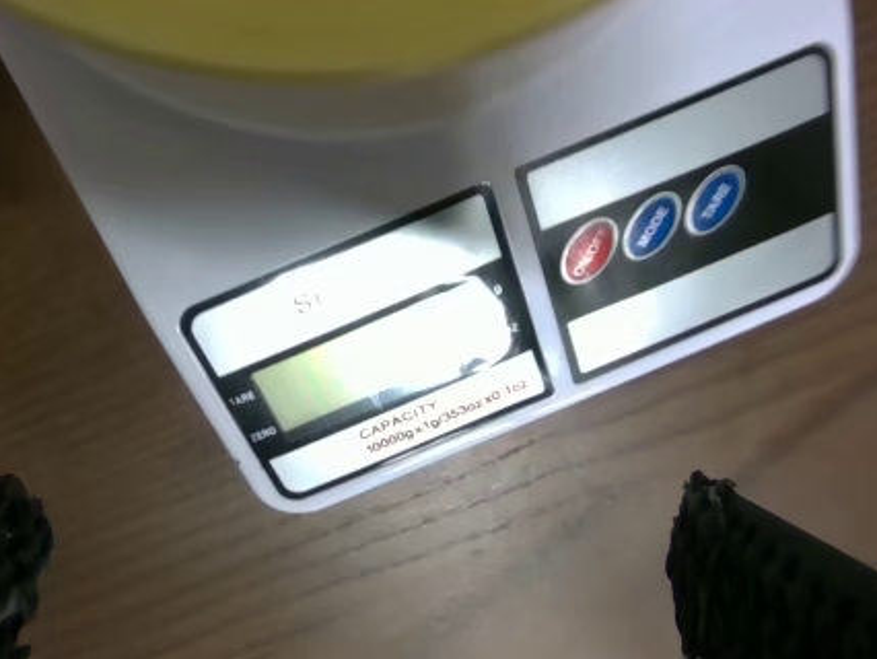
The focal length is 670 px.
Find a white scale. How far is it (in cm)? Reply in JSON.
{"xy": [412, 285], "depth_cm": 14.0}
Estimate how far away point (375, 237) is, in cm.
13.4
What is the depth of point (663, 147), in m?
0.136
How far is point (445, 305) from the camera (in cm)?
14.3
